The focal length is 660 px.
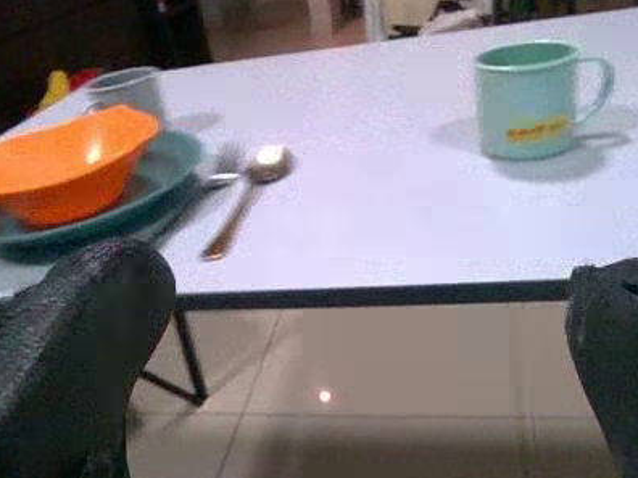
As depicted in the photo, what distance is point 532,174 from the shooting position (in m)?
0.508

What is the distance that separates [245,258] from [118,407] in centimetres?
38.8

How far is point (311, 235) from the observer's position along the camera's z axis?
482 millimetres

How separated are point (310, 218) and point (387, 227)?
0.067 m

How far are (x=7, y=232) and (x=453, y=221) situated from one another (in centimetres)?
35.1

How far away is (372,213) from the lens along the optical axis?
0.496m

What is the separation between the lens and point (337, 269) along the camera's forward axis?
43.6 cm

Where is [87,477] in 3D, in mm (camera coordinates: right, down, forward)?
(-26, 27, 73)

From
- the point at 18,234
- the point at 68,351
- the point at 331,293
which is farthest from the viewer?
the point at 18,234

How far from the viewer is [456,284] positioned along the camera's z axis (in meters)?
0.398

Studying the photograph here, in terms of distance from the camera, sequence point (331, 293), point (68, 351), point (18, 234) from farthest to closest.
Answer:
point (18, 234)
point (331, 293)
point (68, 351)

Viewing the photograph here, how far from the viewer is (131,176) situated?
588 mm

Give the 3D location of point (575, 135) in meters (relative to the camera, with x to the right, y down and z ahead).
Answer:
(0.217, -0.087, 0.554)

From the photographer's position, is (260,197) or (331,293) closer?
(331,293)

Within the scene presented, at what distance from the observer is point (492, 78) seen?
504mm

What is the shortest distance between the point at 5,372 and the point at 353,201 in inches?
18.11

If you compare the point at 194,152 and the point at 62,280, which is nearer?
the point at 62,280

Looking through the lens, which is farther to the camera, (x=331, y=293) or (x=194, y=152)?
(x=194, y=152)

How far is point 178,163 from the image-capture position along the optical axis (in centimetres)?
60.5

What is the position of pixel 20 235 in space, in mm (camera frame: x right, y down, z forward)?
(-226, -2, 490)

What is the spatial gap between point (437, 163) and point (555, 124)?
3.88 inches

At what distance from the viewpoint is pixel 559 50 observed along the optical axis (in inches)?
20.59

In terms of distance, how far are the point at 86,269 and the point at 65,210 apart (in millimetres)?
459
